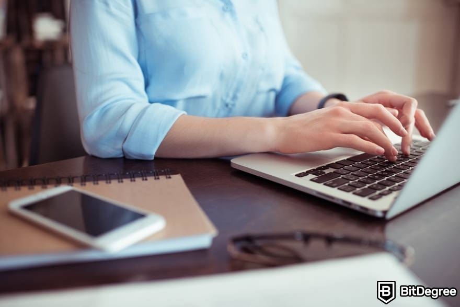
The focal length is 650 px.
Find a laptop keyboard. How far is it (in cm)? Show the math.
Position in the image: (369, 172)
Edge pixels: (296, 175), (416, 164)
Size in pixels = sqrt((416 - 296)^2 + (175 - 164)^2) = 121 px
Actual size: about 13.4 cm
Distance = focal length * actual size / size in pixels = 650 * 13.4 / 121 = 72.0 cm
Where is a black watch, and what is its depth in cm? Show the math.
Position in the image: (332, 96)
Edge pixels: (318, 103), (345, 95)
Size in pixels = sqrt((345 - 318)^2 + (103 - 95)^2) = 28 px
Actual size: about 4.5 cm
Distance = focal length * actual size / size in pixels = 650 * 4.5 / 28 = 104.5 cm
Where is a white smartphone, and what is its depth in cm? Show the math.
Position in the image: (88, 217)
Edge pixels: (11, 202), (162, 228)
Size in pixels = sqrt((162 - 11)^2 + (228 - 202)^2) = 153 px
Actual size: about 13.8 cm
Distance = focal length * actual size / size in pixels = 650 * 13.8 / 153 = 58.6 cm
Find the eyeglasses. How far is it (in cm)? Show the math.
Position in the image: (309, 248)
Edge pixels: (227, 248), (412, 248)
Size in pixels = 412 - 227 = 185 px
Actual size: about 16.4 cm
Distance = focal length * actual size / size in pixels = 650 * 16.4 / 185 = 57.6 cm
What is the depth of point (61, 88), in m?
1.128
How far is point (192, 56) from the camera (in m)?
0.899
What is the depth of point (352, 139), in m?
0.750
